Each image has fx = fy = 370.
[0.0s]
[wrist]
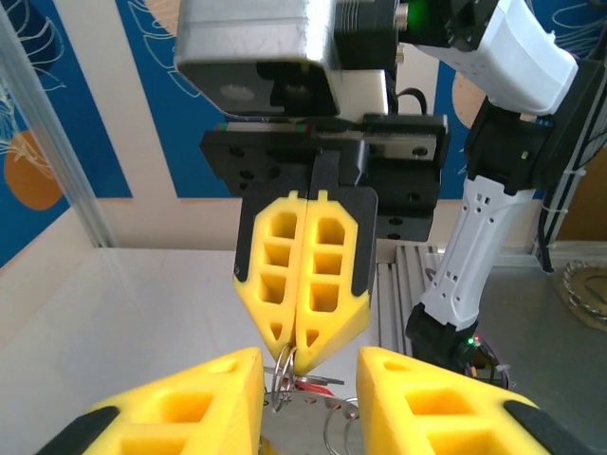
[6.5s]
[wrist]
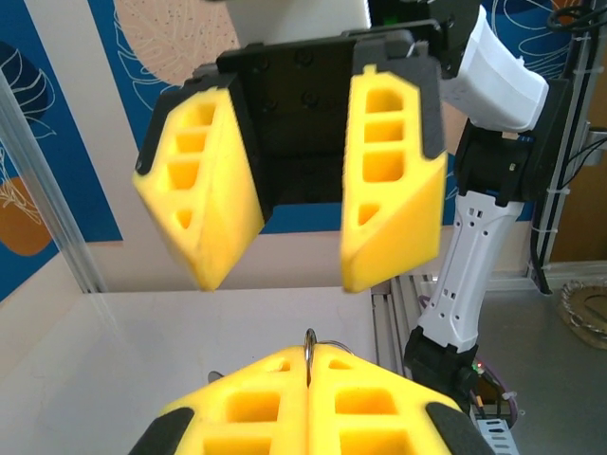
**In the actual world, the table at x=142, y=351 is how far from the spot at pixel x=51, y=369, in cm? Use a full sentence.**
The actual distance between the table at x=142, y=351 and the spot at pixel x=51, y=369 is close to 17.4 centimetres.

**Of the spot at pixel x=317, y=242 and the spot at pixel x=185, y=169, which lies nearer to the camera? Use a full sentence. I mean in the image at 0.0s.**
In the depth comparison of the spot at pixel x=317, y=242 and the spot at pixel x=185, y=169, the closer one is the spot at pixel x=317, y=242.

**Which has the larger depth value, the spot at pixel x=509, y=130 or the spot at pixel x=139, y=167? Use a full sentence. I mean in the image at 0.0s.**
Of the spot at pixel x=509, y=130 and the spot at pixel x=139, y=167, the more distant from the viewpoint is the spot at pixel x=139, y=167.

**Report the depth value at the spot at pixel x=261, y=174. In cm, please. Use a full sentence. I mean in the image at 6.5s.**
The camera sees the spot at pixel x=261, y=174 at a depth of 15.3 centimetres.

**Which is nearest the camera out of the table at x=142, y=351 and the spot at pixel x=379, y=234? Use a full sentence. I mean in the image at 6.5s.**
Between the table at x=142, y=351 and the spot at pixel x=379, y=234, the lens is nearest to the spot at pixel x=379, y=234.

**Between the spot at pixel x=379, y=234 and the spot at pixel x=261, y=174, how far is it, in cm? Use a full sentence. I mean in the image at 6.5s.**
The Euclidean distance from the spot at pixel x=261, y=174 to the spot at pixel x=379, y=234 measures 7.9 centimetres.

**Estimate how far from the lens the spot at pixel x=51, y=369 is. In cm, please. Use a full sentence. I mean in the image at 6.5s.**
The spot at pixel x=51, y=369 sits 71.2 centimetres from the camera.

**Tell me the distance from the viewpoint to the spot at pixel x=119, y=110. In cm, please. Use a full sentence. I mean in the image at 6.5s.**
The camera is separated from the spot at pixel x=119, y=110 by 70.8 centimetres.

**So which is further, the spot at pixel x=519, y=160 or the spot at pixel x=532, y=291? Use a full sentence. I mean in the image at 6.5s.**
Of the pair the spot at pixel x=519, y=160 and the spot at pixel x=532, y=291, the one farther out is the spot at pixel x=532, y=291.

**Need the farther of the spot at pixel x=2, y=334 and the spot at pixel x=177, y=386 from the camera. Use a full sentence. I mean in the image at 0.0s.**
Out of the spot at pixel x=2, y=334 and the spot at pixel x=177, y=386, the one further from the camera is the spot at pixel x=2, y=334.

